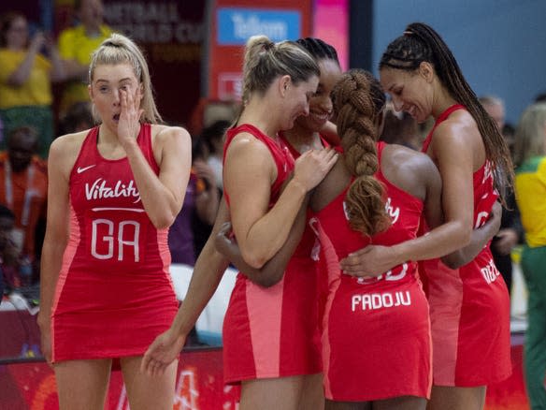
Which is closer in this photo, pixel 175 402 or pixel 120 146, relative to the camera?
pixel 120 146

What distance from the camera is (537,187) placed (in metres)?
13.2

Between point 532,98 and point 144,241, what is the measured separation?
16807 mm

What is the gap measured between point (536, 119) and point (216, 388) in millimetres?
3560

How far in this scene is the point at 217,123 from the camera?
1605cm

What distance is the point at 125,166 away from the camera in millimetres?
7796

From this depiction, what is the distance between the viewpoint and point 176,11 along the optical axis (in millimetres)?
24092

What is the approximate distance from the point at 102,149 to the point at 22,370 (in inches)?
89.2

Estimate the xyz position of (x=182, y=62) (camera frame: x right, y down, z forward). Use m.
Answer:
(-1.01, -1.60, 24.50)

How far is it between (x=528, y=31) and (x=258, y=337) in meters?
17.6

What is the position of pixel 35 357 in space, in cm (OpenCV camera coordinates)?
(-110, 70, 1015)

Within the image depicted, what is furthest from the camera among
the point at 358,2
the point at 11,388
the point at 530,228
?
the point at 358,2

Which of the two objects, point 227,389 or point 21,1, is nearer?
point 227,389

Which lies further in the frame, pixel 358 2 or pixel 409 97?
pixel 358 2

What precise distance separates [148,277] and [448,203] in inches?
51.2

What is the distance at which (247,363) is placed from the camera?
22.1 feet

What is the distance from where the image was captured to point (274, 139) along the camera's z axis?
696cm

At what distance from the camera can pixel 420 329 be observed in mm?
6657

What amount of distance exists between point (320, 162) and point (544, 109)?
7.03 meters

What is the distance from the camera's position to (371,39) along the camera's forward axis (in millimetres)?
21721

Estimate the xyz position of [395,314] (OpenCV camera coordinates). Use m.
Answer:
(0.37, 0.33, 6.56)

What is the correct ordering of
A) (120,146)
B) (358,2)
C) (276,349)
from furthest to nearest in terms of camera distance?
(358,2) → (120,146) → (276,349)

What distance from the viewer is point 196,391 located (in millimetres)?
10562
